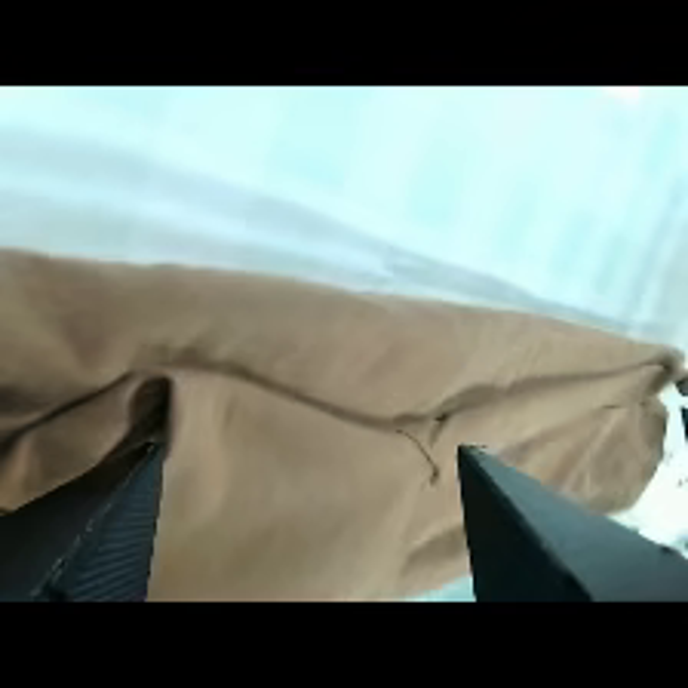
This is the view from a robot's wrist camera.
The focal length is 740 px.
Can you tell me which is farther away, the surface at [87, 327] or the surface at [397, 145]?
the surface at [397, 145]
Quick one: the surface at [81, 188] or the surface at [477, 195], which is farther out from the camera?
the surface at [477, 195]
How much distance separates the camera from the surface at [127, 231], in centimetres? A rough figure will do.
20 cm
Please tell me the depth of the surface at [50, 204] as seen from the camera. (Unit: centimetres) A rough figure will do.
18 cm
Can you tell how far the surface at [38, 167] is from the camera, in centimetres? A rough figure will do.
17 cm
